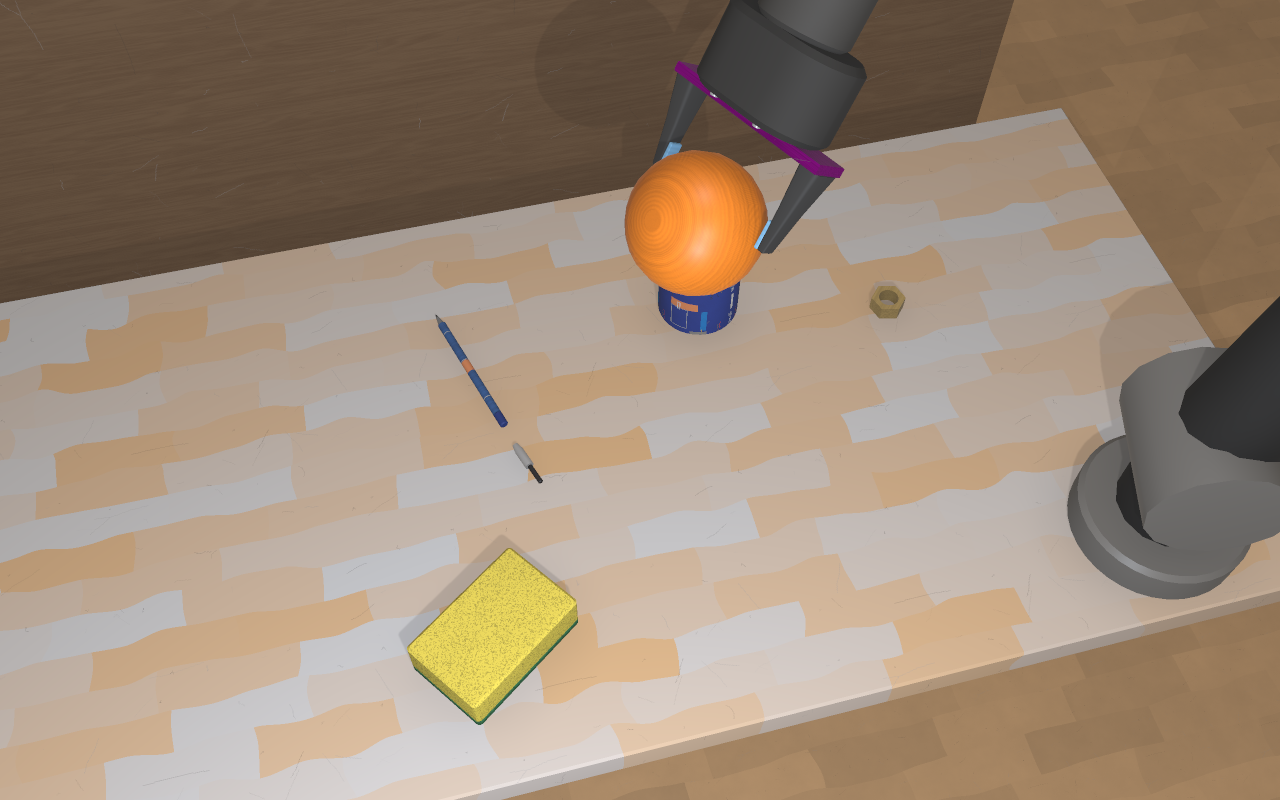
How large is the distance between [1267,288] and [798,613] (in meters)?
1.381

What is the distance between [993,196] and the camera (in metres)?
1.156

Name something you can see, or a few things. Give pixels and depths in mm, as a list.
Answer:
- pen [472,373]: 1029 mm
- plug [526,461]: 982 mm

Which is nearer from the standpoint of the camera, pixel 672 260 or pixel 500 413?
pixel 672 260

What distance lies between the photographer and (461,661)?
33.74 inches

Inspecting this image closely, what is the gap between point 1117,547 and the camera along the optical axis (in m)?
0.912

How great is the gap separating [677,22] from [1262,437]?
67.4 cm

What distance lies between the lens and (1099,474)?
0.947 meters

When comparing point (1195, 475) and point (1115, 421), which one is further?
point (1115, 421)

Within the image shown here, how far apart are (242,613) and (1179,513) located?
2.195ft

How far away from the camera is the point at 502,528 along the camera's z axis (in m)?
0.956

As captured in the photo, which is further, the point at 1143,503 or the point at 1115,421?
the point at 1115,421

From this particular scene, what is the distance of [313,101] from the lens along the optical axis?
46.05 inches

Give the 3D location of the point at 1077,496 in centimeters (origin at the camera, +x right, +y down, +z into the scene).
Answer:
(33.3, 7.3, 94.2)

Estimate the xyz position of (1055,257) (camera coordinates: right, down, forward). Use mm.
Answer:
(374, -128, 1114)

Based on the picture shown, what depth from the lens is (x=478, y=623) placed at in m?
0.873

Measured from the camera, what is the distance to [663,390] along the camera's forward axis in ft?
3.379

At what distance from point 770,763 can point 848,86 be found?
107.3 cm
